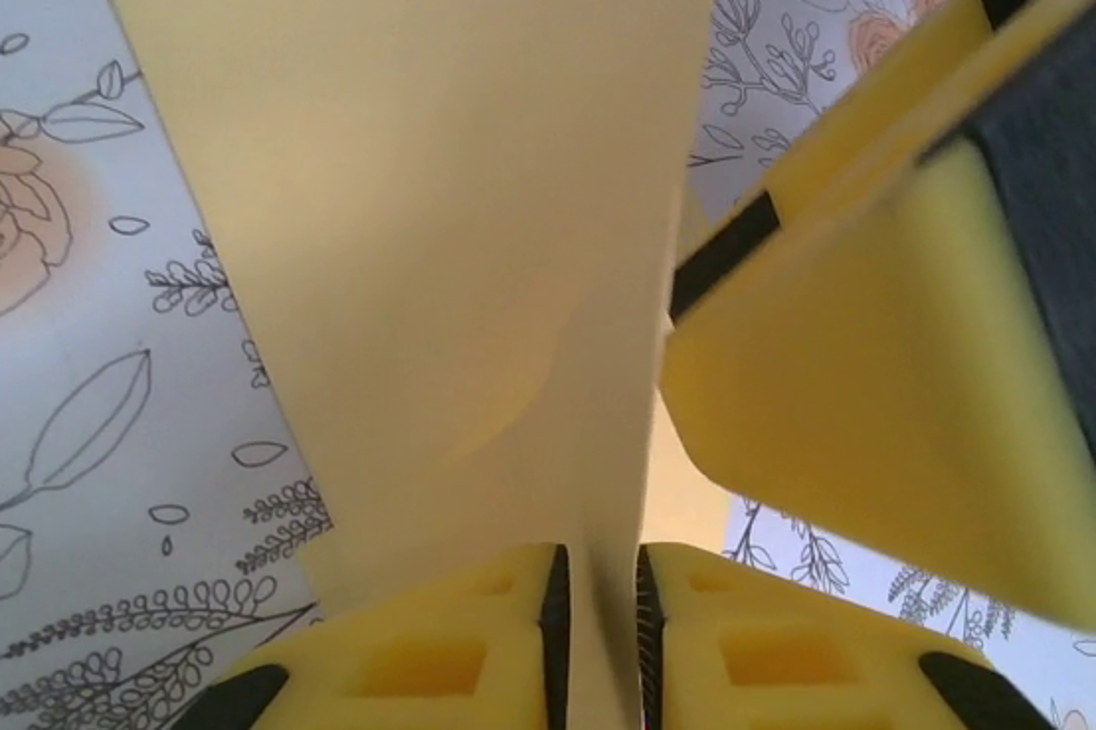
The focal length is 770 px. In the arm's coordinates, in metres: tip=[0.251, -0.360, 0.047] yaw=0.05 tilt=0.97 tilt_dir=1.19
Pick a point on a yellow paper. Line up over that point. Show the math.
Yellow paper: pixel (420, 66)
Going straight down, the gripper lands at: (603, 577)
Gap right in the image ~ -0.021 m
Gap up in the image ~ 0.088 m
Image right, in the arm's axes = (cos(yaw), sin(yaw)) = (cos(0.05), sin(0.05)) = (0.999, 0.050)
Image up, in the arm's axes = (-sin(yaw), cos(yaw)) = (-0.050, 0.999)
Move = gap right * image right + gap up * image up = -0.021 * (0.999, 0.050) + 0.088 * (-0.050, 0.999) = (-0.025, 0.087) m
New position = tip + move = (0.251, -0.360) + (-0.025, 0.087) = (0.226, -0.273) m
Length of the move = sqrt((-0.025)**2 + 0.087**2) = 0.091 m
Lined up to begin with (within 0.02 m)? 0.091 >= 0.02, so no
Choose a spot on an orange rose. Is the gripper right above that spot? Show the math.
Orange rose: pixel (8, 216)
Going straight down, the gripper lands at: (603, 577)
Gap right in the image ~ -0.073 m
Gap up in the image ~ 0.045 m
Image right, in the arm's axes = (cos(yaw), sin(yaw)) = (cos(0.05), sin(0.05)) = (0.999, 0.050)
Image up, in the arm's axes = (-sin(yaw), cos(yaw)) = (-0.050, 0.999)
Move = gap right * image right + gap up * image up = -0.073 * (0.999, 0.050) + 0.045 * (-0.050, 0.999) = (-0.075, 0.041) m
New position = tip + move = (0.251, -0.360) + (-0.075, 0.041) = (0.176, -0.319) m
Length of the move = sqrt((-0.075)**2 + 0.041**2) = 0.085 m
Lined up (within 0.02 m)? 0.085 >= 0.02, so no
